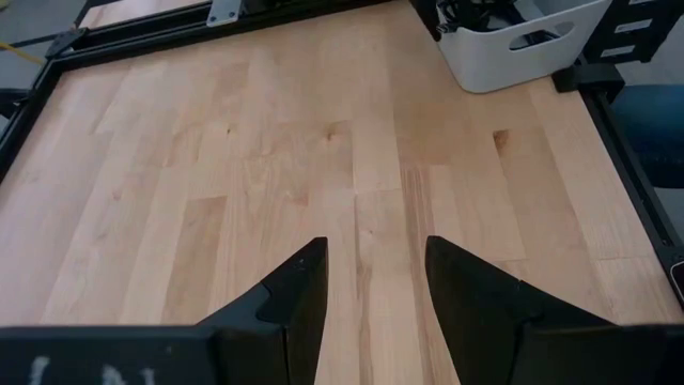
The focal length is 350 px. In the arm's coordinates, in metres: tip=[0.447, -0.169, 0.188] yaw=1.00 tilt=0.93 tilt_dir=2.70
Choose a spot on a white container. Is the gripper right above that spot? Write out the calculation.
White container: pixel (490, 67)
Where the gripper would land: (402, 350)
Gap right in the image ≈ 0.111 m
Gap up in the image ≈ 0.249 m
Image right, in the arm's axes = (cos(yaw), sin(yaw)) = (cos(1.00), sin(1.00)) = (0.540, 0.841)
Image up, in the arm's axes = (-sin(yaw), cos(yaw)) = (-0.841, 0.540)
Move = gap right × image right + gap up × image up = 0.111 × (0.540, 0.841) + 0.249 × (-0.841, 0.540) = (-0.149, 0.228) m
Goal = tip + move = (0.447, -0.169) + (-0.149, 0.228) = (0.298, 0.059) m
Length of the move = √((-0.149)² + 0.228²) = 0.272 m
Lined up (within 0.02 m)? 0.272 ≥ 0.02, so no
